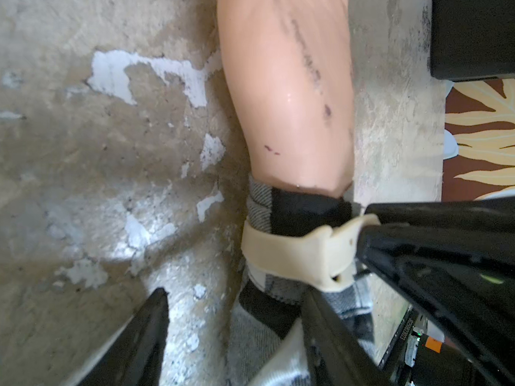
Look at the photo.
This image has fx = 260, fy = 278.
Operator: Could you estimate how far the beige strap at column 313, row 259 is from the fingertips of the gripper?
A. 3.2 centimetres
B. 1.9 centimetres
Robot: A
